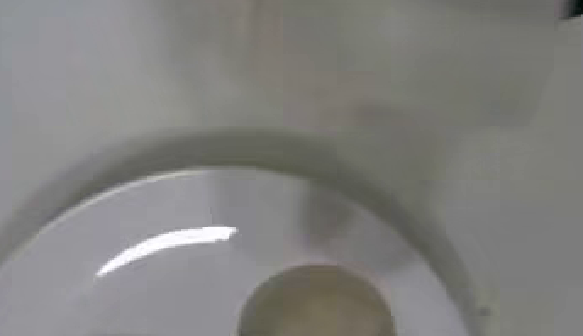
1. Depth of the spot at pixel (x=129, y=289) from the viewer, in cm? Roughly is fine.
approximately 33 centimeters
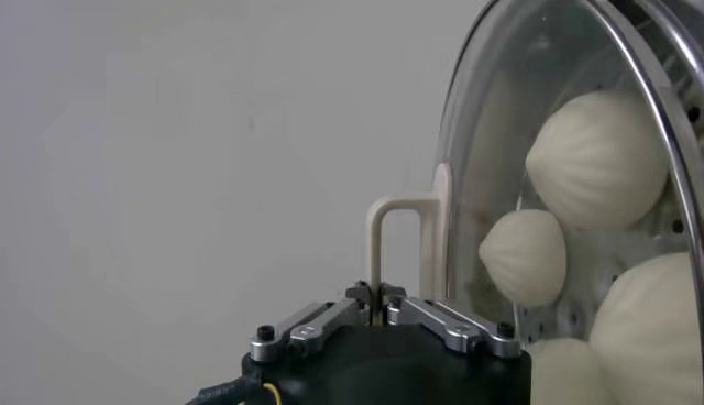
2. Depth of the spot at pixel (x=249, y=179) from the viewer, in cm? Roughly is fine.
approximately 51 centimeters
